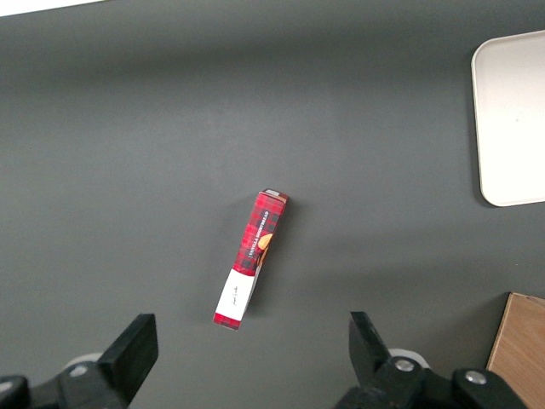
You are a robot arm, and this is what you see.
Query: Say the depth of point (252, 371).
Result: 60.5 centimetres
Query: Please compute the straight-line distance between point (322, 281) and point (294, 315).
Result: 8.0 centimetres
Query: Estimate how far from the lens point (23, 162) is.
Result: 58.2 centimetres
